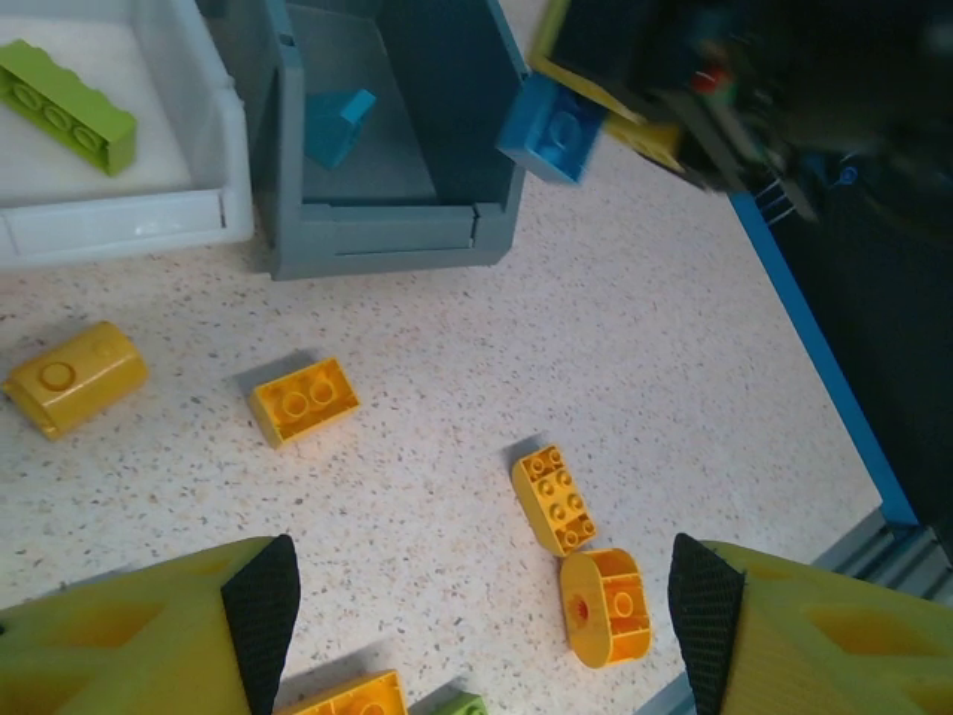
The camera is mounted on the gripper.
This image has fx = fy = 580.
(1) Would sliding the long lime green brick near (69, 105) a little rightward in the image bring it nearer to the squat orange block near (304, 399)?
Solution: yes
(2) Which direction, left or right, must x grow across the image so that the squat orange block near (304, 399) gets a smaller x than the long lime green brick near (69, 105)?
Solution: left
